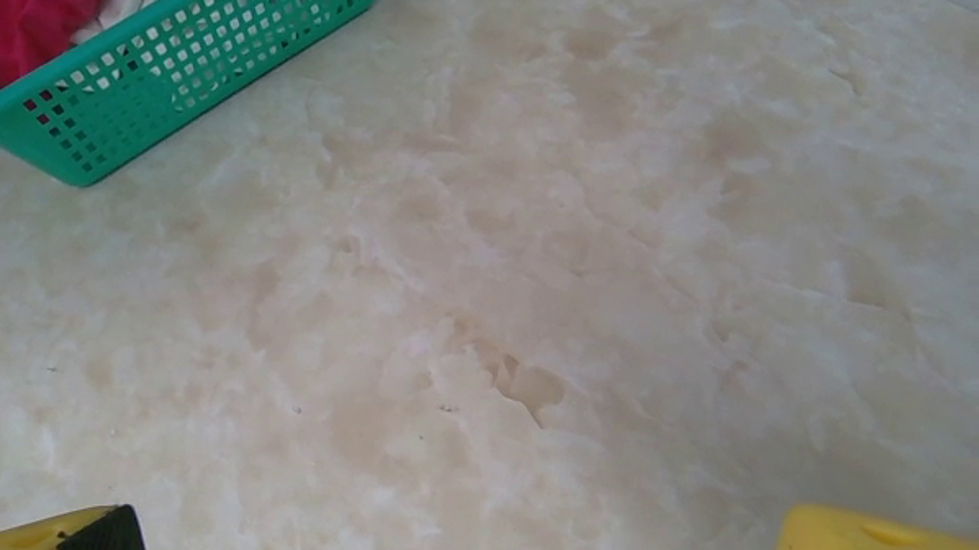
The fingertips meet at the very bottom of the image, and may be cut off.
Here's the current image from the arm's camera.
| lateral move to align with the basket near [79, 117] | 239 mm left. |
